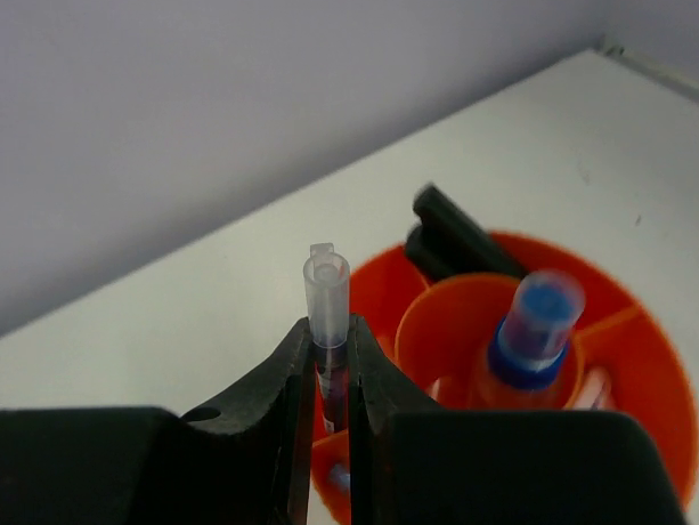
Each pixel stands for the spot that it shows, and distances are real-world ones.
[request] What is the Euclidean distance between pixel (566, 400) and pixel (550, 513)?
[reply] The real-world distance between pixel (566, 400) and pixel (550, 513) is approximately 13.0 centimetres.
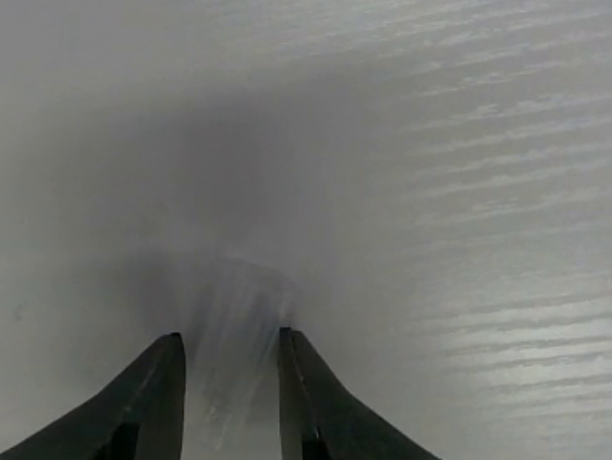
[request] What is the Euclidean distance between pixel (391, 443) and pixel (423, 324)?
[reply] The real-world distance between pixel (391, 443) and pixel (423, 324) is approximately 6.6 centimetres.
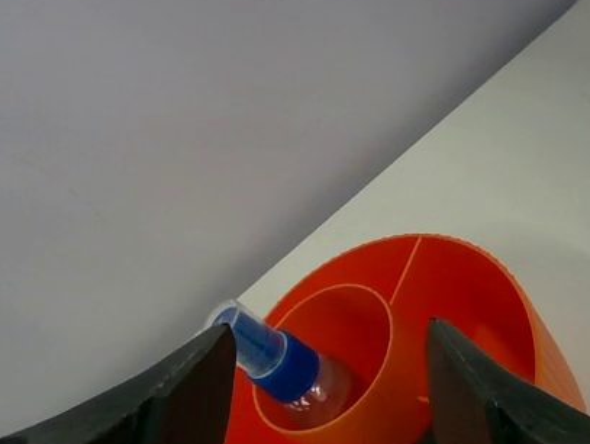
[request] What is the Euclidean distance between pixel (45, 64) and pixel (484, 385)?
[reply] The real-world distance between pixel (45, 64) and pixel (484, 385) is approximately 37.5 centimetres.
